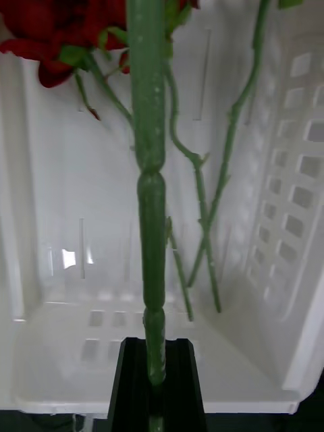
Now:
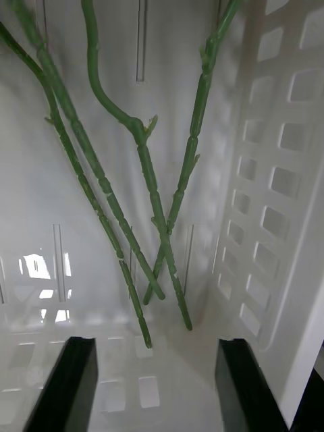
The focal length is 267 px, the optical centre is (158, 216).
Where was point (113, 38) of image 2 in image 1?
[180, 93]
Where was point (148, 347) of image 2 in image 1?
[191, 320]
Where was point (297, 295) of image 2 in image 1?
[307, 277]
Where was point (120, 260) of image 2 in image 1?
[174, 250]
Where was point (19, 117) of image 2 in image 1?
[112, 146]
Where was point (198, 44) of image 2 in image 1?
[240, 95]
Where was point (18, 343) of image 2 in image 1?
[91, 311]
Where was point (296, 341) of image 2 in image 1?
[306, 311]
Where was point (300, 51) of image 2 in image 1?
[314, 107]
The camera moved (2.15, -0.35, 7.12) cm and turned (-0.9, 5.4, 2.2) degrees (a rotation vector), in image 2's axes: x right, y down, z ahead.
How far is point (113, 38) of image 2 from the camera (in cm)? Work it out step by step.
Match in image 1: (180, 93)
Lens distortion: small
With the camera's turn undone = (180, 93) rotated by (0.9, -5.4, -2.2) degrees = (150, 88)
Shift in y = 88 - 38 = 50 px
Pixels from centre = 88 - 216 = -128 px
Depth = (focal length · move down - pixels from centre · move ahead) / shift = (267 · (-0.35) - (-128) · 7.12) / 50 = (-93.45 - (-911.36)) / 50 = 817.91 / 50 = 16.4 cm
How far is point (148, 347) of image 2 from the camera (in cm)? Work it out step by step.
Match in image 1: (191, 320)
Lens distortion: small
With the camera's turn undone = (191, 320) rotated by (0.9, -5.4, -2.2) degrees = (169, 314)
Shift in y = 314 - 347 = -33 px
Pixels from centre = 314 - 216 = 98 px
Depth = (focal length · move down - pixels from centre · move ahead) / shift = (267 · (-0.35) - 98 · 7.12) / (-33) = (-93.45 - 697.76) / (-33) = -791.21 / (-33) = 24.0 cm
